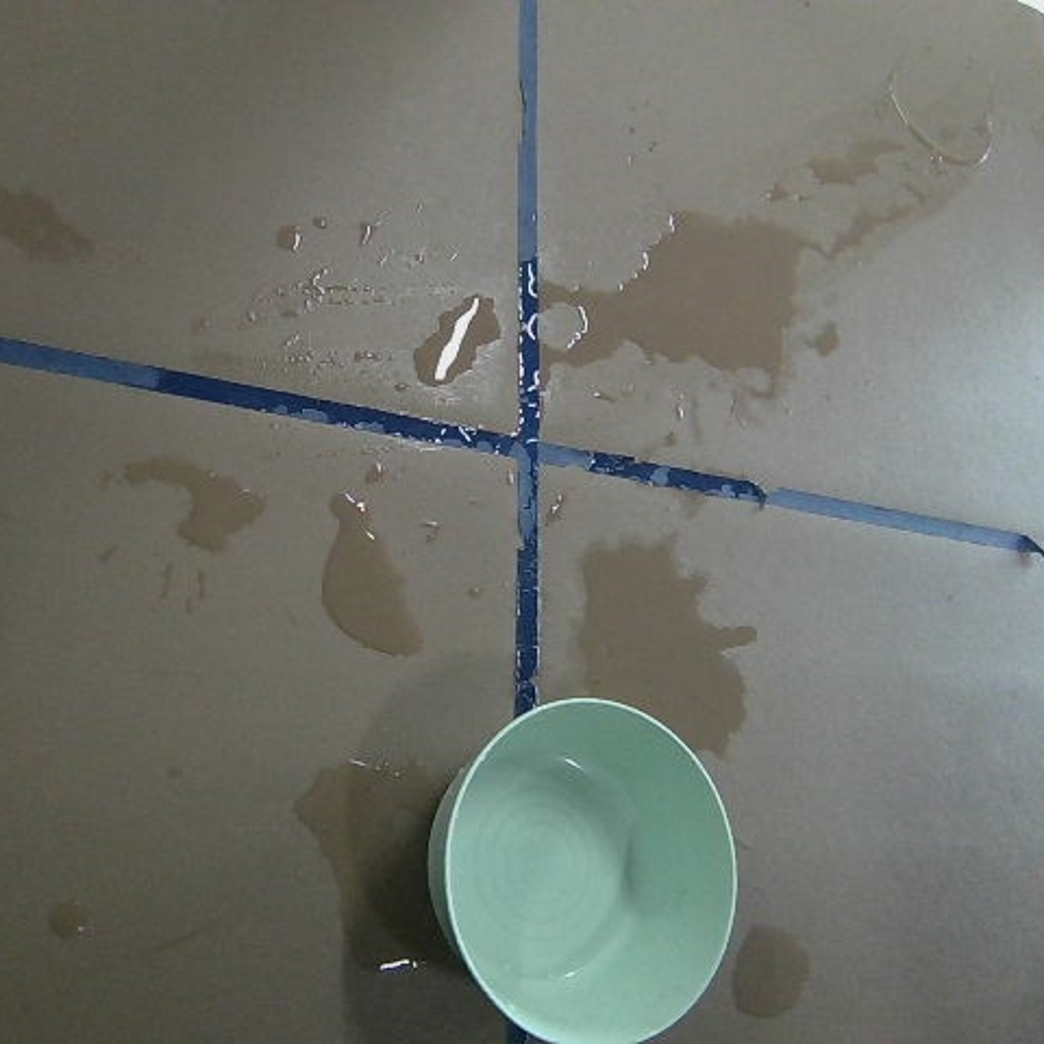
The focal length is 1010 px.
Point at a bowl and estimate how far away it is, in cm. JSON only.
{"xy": [583, 853], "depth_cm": 40.5}
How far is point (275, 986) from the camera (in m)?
0.35
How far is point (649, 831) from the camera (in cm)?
40.7
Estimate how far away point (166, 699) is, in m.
0.36
